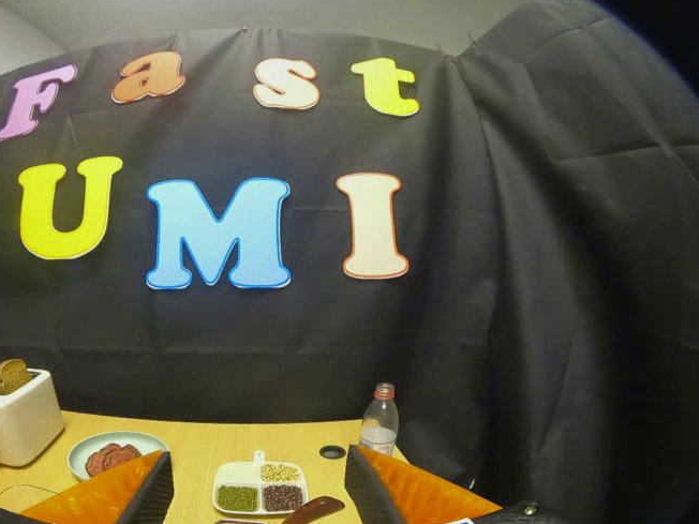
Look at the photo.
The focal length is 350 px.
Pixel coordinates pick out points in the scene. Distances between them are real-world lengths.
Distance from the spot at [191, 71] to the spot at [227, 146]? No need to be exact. 35 cm
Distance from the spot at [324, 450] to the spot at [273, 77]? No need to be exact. 112 cm
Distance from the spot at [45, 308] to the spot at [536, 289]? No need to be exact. 121 cm
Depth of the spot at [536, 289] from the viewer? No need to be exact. 71 cm
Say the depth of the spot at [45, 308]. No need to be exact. 62 cm
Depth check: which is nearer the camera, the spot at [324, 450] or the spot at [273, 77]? the spot at [324, 450]
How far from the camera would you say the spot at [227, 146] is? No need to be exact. 82 cm
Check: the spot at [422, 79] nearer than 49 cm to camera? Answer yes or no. no
